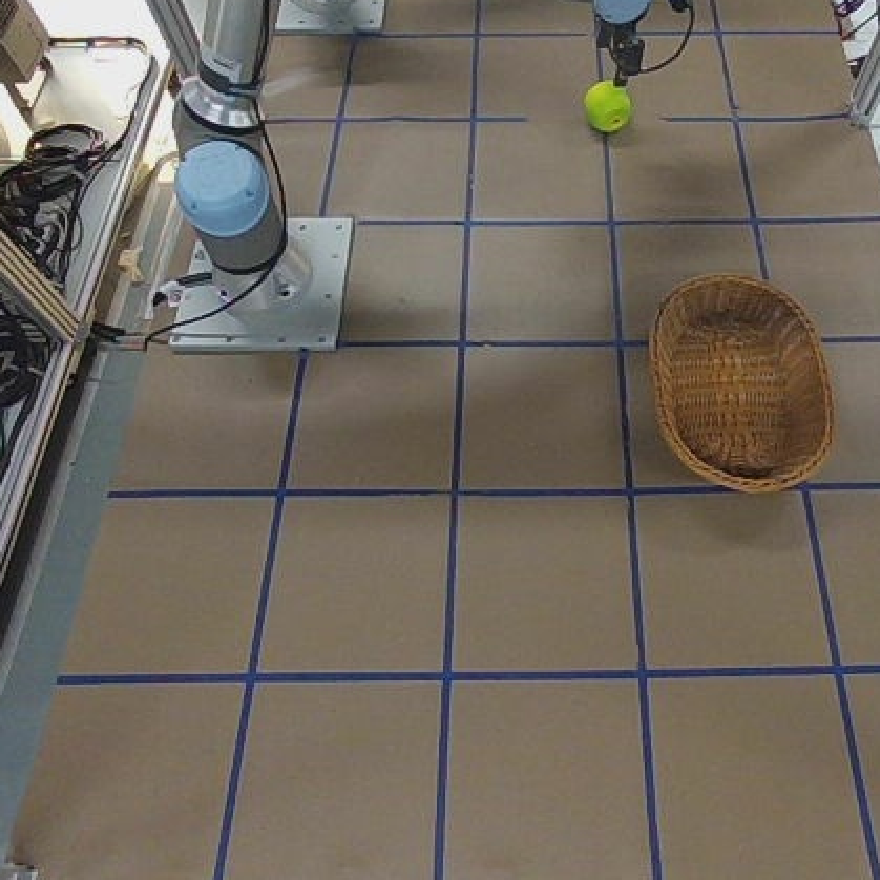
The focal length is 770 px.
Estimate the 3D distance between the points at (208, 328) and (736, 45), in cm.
111.6
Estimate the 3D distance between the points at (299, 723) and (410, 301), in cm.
61.7
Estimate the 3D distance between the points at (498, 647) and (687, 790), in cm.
26.9
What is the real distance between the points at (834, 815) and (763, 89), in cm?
119.5
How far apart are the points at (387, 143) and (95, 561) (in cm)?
82.2
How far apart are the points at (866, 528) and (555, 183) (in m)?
0.74
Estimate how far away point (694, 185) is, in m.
1.34
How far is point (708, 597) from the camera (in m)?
0.99
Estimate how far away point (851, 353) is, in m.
1.17
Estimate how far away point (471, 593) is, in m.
1.00
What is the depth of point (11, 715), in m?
1.67
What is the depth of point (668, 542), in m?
1.02
